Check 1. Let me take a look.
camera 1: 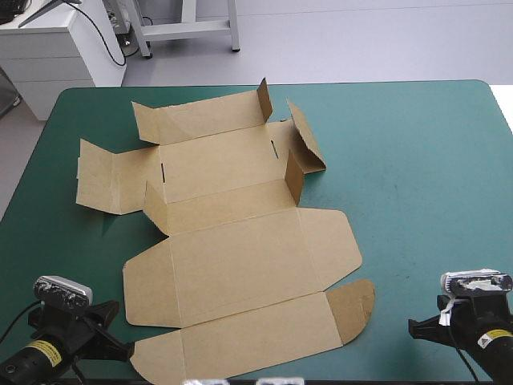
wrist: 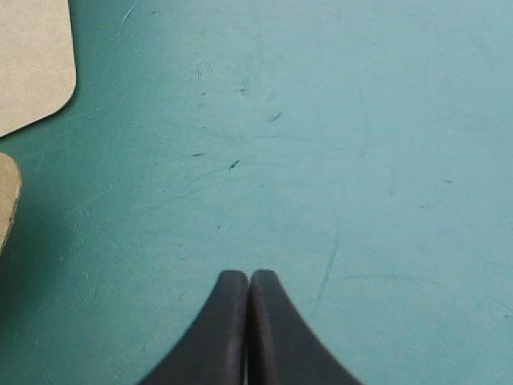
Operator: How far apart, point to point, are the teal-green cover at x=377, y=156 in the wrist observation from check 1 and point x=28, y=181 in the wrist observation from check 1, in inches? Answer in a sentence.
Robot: distance from the teal-green cover at x=377, y=156 in the wrist observation from check 1 to point x=28, y=181 in the wrist observation from check 1 is roughly 6.4 inches
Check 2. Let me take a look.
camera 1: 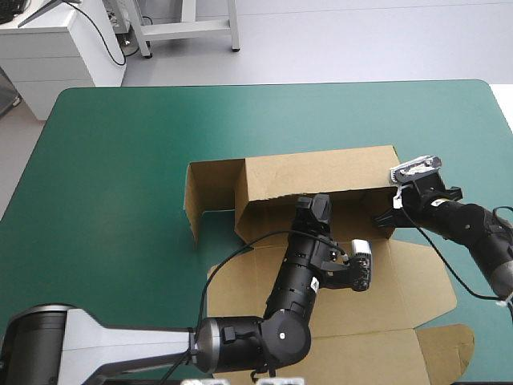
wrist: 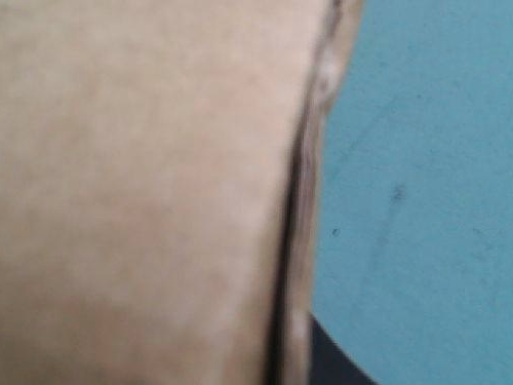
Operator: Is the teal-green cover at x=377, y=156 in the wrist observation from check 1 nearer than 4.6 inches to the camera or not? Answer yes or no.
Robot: no
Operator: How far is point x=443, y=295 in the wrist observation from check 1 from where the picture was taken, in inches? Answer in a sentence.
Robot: Point x=443, y=295 in the wrist observation from check 1 lies at roughly 8.7 inches from the camera.
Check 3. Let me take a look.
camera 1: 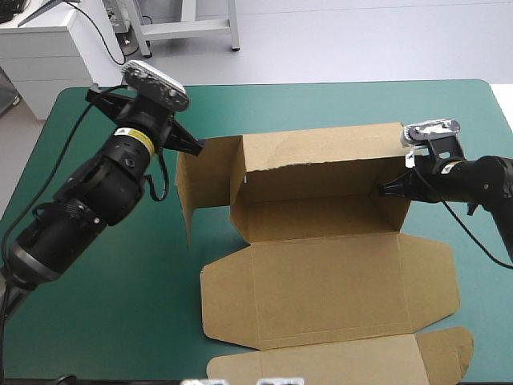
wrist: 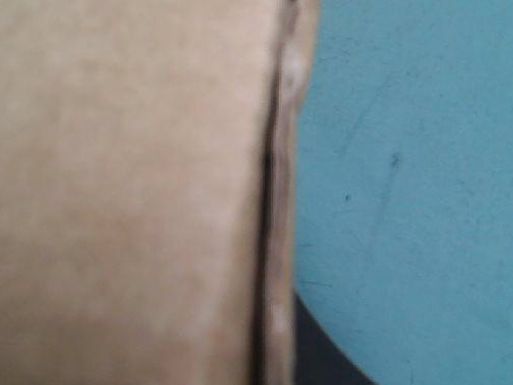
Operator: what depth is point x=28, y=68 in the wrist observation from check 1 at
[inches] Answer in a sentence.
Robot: The z-distance from the camera to point x=28, y=68 in the wrist observation from check 1 is 9.9 inches.
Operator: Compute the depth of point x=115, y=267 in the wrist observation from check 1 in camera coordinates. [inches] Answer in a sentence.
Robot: Point x=115, y=267 in the wrist observation from check 1 appears at a camera distance of 8.7 inches.
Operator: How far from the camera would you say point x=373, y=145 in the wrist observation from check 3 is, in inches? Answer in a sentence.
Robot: The camera sees point x=373, y=145 in the wrist observation from check 3 at a depth of 12.2 inches.
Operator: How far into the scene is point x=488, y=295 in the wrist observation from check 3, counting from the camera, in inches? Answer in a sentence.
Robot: The camera sees point x=488, y=295 in the wrist observation from check 3 at a depth of 11.3 inches.
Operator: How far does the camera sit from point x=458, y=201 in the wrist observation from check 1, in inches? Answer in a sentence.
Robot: Point x=458, y=201 in the wrist observation from check 1 appears at a camera distance of 9.3 inches.
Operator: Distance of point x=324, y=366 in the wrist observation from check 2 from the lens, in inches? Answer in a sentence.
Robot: Relative to the camera, point x=324, y=366 in the wrist observation from check 2 sits at a depth of 3.2 inches.
